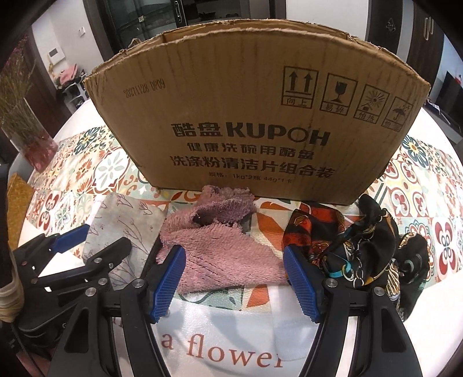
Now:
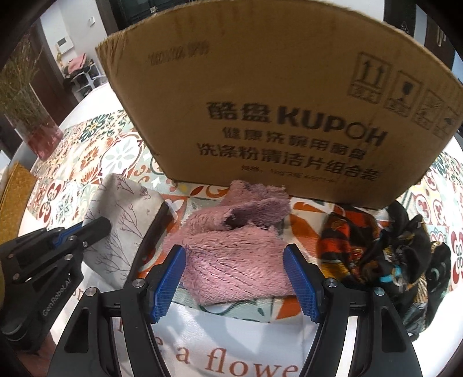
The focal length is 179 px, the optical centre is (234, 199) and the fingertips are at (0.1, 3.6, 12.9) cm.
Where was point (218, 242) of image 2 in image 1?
[188, 237]
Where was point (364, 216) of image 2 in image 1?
[331, 211]
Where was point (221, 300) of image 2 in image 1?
[196, 288]
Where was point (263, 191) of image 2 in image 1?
[231, 194]
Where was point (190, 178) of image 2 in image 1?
[170, 185]
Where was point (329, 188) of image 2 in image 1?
[290, 187]
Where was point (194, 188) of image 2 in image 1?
[174, 193]
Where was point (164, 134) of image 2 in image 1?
[144, 150]
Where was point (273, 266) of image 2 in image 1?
[238, 258]
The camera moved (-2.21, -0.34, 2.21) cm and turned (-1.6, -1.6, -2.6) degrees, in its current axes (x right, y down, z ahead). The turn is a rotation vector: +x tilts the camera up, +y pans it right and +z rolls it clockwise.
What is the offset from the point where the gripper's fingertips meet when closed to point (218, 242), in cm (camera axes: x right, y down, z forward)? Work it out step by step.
Match in image 1: (188, 237)
Lens distortion: small
Corrected for the turn = (188, 237) rotated by (1.6, 1.6, 2.6) degrees = (192, 230)
Parallax in x = 192 − 218 = -26 px
Pixels from centre = 192 − 234 = -42 px
Depth = (focal length × move right − pixels from centre × move ahead) ÷ parallax = (179 × (-2.21) − (-42) × 2.21) ÷ (-26) = (-395.59 − (-92.82)) ÷ (-26) = -302.77 ÷ (-26) = 11.6 cm
Right of the camera = (x − centre x) × depth ÷ focal length = (218 − 234) × 11.6 ÷ 179 = -1.0 cm
Down from the camera = (y − centre y) × depth ÷ focal length = (242 − 199) × 11.6 ÷ 179 = 2.8 cm
From the fingertips = (right, down, depth) − fingertips = (-1.0, 2.8, 11.6) − (0.1, 3.6, 12.9) = (-1.1, -0.8, -1.3) cm
Would the fingertips close on that exact spot? maybe
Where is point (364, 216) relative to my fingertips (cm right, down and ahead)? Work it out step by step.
Match in image 1: (331, 211)
Lens distortion: too large to triangulate
Depth by eye ≈ 13.5 cm
Right of the camera ≈ 12.3 cm
Down from the camera ≈ 1.5 cm
From the fingertips = (right, down, depth) − fingertips = (12.3, 1.5, 13.5) − (0.1, 3.6, 12.9) = (12.2, -2.1, 0.6) cm
Would the fingertips close on that exact spot? no
